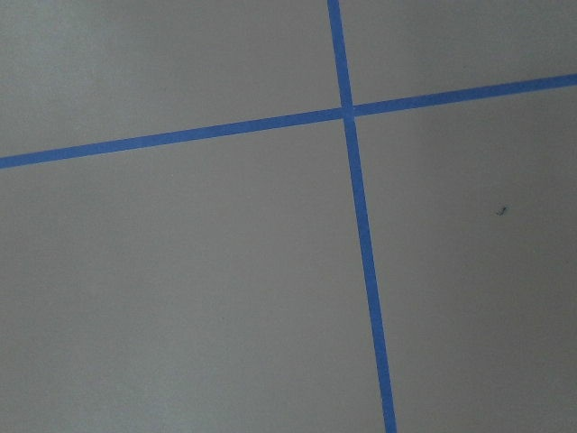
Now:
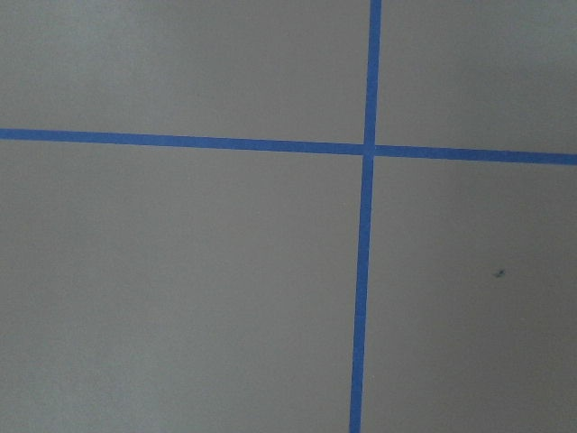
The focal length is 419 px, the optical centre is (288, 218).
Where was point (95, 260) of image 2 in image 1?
[94, 276]
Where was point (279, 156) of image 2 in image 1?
[258, 136]
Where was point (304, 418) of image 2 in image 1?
[334, 392]
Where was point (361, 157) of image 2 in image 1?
[341, 120]
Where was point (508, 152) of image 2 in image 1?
[488, 88]
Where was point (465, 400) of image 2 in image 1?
[491, 343]
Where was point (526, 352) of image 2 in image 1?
[542, 284]
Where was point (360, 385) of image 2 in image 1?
[383, 349]
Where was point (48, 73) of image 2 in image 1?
[10, 97]
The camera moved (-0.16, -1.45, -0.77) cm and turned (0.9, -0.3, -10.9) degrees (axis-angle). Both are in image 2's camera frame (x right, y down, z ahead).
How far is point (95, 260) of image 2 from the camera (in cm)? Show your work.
In image 1: (94, 276)
Lens distortion: small
Without the rotation = (94, 276) rotated by (-0.9, 0.3, 10.9) degrees = (88, 245)
Parallax in y = 245 - 260 = -15 px
Pixels from centre = 245 - 218 = 27 px
Depth = (focal length * move down - pixels from centre * move ahead) / parallax = (419 * (-1.45) - 27 * (-0.77)) / (-15) = (-607.55 - (-20.79)) / (-15) = -586.76 / (-15) = 39.1 cm
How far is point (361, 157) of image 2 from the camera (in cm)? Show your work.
In image 1: (341, 120)
Lens distortion: small
Without the rotation = (341, 120) rotated by (-0.9, 0.3, 10.9) degrees = (360, 139)
Parallax in y = 139 - 157 = -18 px
Pixels from centre = 139 - 218 = -79 px
Depth = (focal length * move down - pixels from centre * move ahead) / parallax = (419 * (-1.45) - (-79) * (-0.77)) / (-18) = (-607.55 - 60.83) / (-18) = -668.38 / (-18) = 37.1 cm
